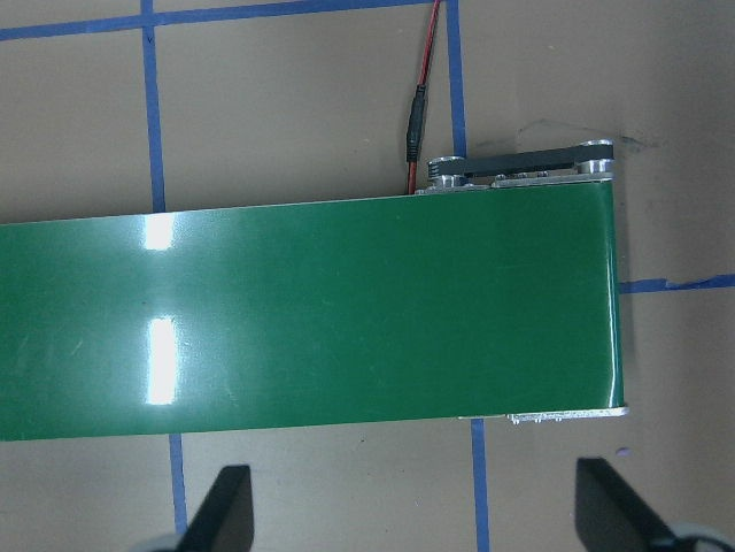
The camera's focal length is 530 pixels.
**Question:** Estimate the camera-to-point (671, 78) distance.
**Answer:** Around 411mm.

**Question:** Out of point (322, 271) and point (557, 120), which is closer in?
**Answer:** Point (322, 271).

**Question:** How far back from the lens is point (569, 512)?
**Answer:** Around 421mm.

